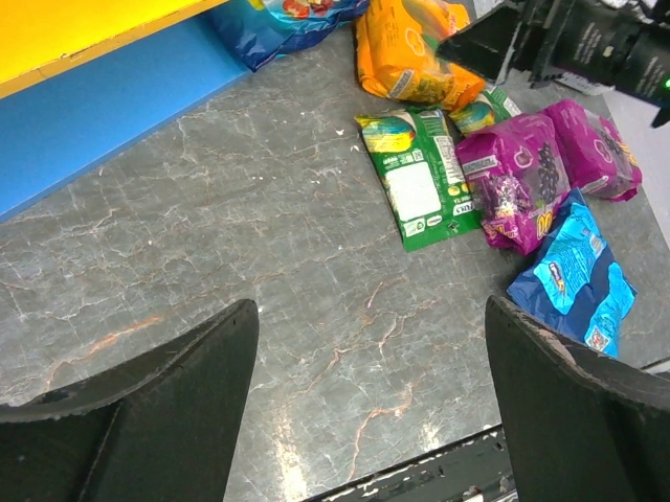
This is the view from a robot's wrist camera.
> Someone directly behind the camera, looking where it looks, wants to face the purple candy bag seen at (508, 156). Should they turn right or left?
Right.
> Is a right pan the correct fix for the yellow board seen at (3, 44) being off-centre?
No.
